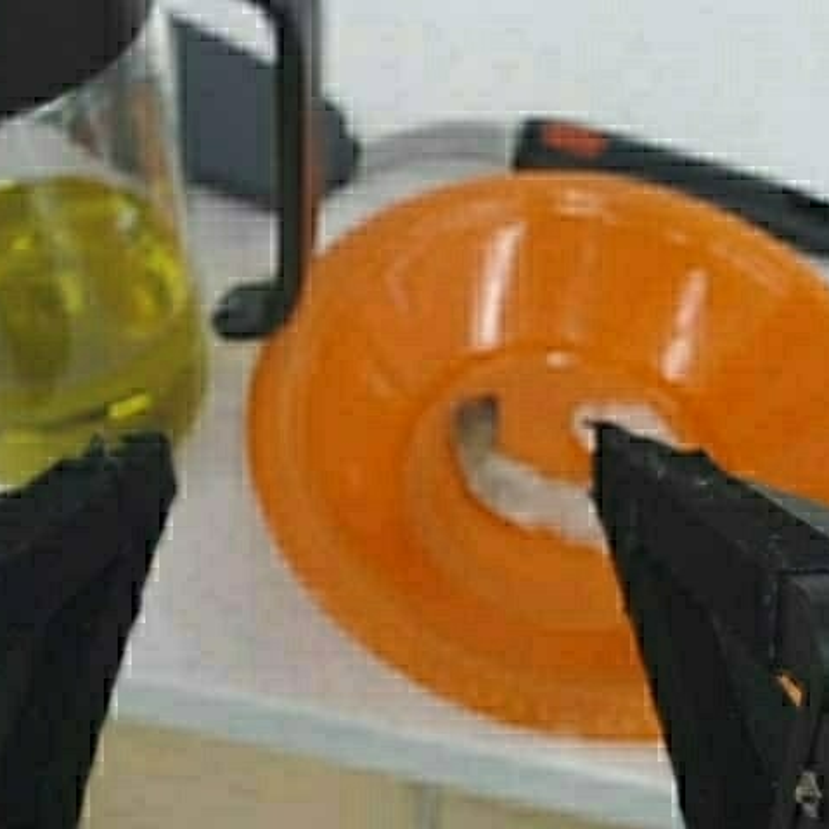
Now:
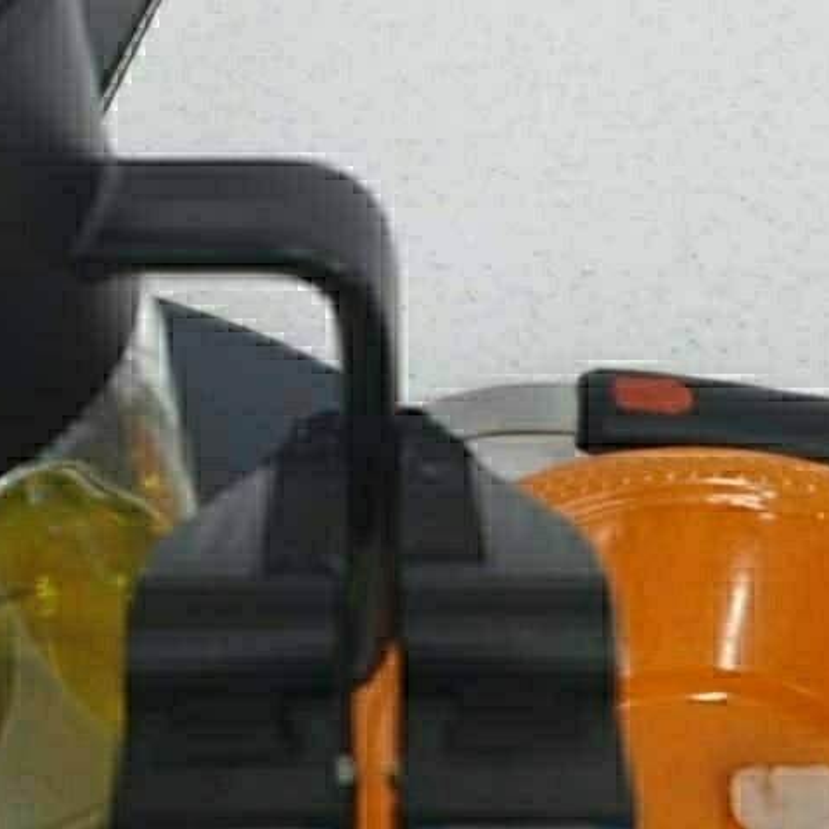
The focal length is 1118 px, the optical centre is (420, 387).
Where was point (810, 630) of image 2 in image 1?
[651, 322]
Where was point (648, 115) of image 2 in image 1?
out of view
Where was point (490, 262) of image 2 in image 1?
[471, 44]
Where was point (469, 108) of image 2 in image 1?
out of view
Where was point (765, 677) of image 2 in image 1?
[615, 352]
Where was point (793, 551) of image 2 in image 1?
[649, 265]
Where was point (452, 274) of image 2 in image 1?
[439, 50]
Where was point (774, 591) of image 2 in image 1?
[631, 292]
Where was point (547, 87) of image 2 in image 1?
out of view
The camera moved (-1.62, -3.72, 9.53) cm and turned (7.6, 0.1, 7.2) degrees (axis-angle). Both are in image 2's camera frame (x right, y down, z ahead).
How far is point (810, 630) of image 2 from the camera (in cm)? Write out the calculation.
Match in image 1: (651, 322)
Lens distortion: small
With the camera's turn undone = (651, 322) rotated by (-7.6, -0.1, -7.2) degrees = (648, 442)
Parallax in y = 442 - 630 = -188 px
Pixels from centre = 442 - 387 = 55 px
Depth = (focal length × move down - pixels from centre × move ahead) / parallax = (1118 × (-3.72) - 55 × 9.53) / (-188) = (-4158.96 - 524.15) / (-188) = -4683.11 / (-188) = 24.9 cm
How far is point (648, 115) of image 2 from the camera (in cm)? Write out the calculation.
Match in image 1: out of view, so can't triangulate
Estimated depth ≈ 40.9 cm
